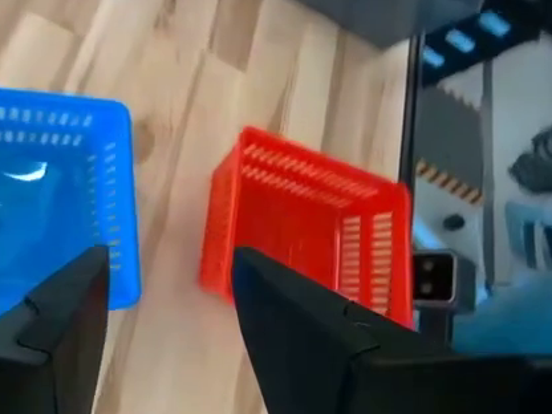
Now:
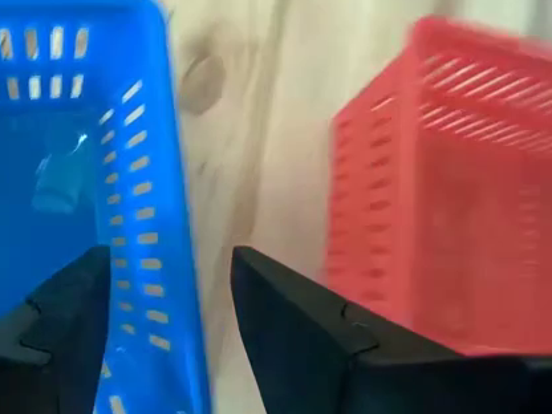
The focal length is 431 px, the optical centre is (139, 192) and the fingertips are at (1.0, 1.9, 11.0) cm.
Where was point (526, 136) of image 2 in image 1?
[303, 189]
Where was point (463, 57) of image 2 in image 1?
[266, 147]
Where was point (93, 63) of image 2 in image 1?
[87, 131]
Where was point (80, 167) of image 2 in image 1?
[72, 184]
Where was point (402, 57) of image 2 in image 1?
[236, 146]
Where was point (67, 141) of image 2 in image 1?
[67, 168]
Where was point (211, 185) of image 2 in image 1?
[143, 203]
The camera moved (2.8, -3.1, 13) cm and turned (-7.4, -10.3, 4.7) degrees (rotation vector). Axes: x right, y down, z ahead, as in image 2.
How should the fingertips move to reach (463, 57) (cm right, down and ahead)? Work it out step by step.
In image 1: (266, 147)
Lens distortion: small
Corrected for the turn = (266, 147) rotated by (7.4, 10.3, -4.7) degrees = (353, 69)
Shift in x = 353 - 463 = -110 px
Pixels from centre = 353 - 139 = 214 px
Depth = (focal length × move right - pixels from centre × move ahead) / shift = (431 × 2.8 - 214 × 13) / (-110) = (1206.8 - 2782) / (-110) = -1575.2 / (-110) = 14.3 cm
Right of the camera ≈ 10.9 cm
Down from the camera ≈ -4.5 cm
From the fingertips = (right, down, depth) - fingertips = (10.9, -4.5, 14.3) - (1.0, 1.9, 11.0) = (9.9, -6.4, 3.3) cm
Would the fingertips close on that exact spot? no
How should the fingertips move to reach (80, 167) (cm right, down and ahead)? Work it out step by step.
In image 1: (72, 184)
Lens distortion: small
Corrected for the turn = (72, 184) rotated by (7.4, 10.3, -4.7) degrees = (147, 131)
Shift in x = 147 - 80 = 67 px
Pixels from centre = 147 - 139 = 8 px
Depth = (focal length × move right - pixels from centre × move ahead) / shift = (431 × 2.8 - 8 × 13) / 67 = (1206.8 - 104) / 67 = 1102.8 / 67 = 16.5 cm
Right of the camera = (x - centre x) × depth / focal length = (80 - 139) × 16.5 / 431 = -2.3 cm
Down from the camera = (y - centre y) × depth / focal length = (167 - 192) × 16.5 / 431 = -1.0 cm
From the fingertips = (right, down, depth) - fingertips = (-2.3, -1.0, 16.5) - (1.0, 1.9, 11.0) = (-3.3, -2.9, 5.5) cm
Would the fingertips close on that exact spot? no
